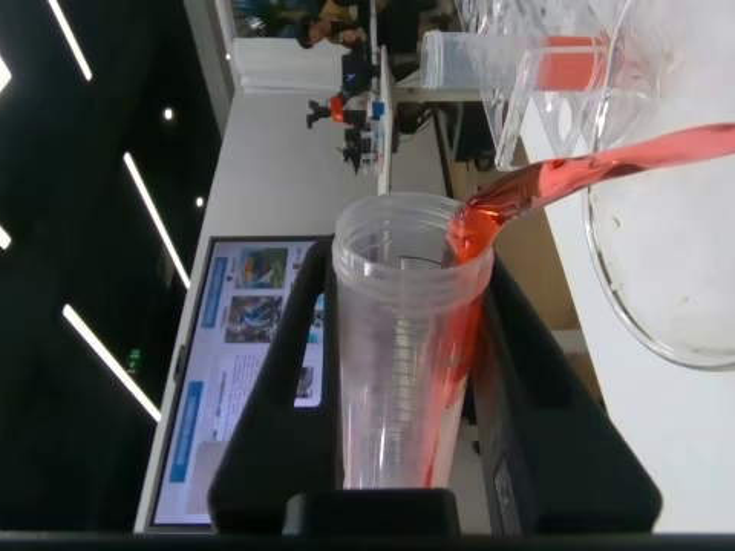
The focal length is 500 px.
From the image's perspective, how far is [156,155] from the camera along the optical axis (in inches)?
177.61

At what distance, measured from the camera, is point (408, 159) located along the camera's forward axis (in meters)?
4.415

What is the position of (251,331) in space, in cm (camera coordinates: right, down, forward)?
(-72.4, 34.9, 309.0)

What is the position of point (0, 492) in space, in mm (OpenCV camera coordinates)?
(-2303, 1360, 3039)

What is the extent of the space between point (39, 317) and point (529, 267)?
320.8cm

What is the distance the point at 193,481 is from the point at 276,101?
3274 mm

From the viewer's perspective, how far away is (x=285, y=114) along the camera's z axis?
4.401 metres

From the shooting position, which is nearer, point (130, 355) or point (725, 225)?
point (725, 225)

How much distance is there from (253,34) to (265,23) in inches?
5.62

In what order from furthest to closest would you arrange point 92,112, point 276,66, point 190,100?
point 190,100 > point 276,66 > point 92,112

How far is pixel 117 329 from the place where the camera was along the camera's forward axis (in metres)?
3.977

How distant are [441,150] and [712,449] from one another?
4.435 m

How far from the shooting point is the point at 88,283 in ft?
12.293

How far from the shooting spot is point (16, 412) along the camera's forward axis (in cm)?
315.9

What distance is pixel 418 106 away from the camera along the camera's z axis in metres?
3.336

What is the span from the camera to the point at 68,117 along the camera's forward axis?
144.04 inches

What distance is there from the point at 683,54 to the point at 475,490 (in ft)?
10.438

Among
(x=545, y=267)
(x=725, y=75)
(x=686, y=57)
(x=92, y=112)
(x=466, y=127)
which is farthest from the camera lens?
(x=92, y=112)

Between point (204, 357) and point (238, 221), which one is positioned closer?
point (204, 357)

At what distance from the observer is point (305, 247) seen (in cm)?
348.3

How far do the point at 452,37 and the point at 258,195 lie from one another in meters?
3.783

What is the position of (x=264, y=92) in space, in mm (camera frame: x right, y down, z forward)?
(-959, -1696, 4553)

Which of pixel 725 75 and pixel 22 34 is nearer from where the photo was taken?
pixel 725 75
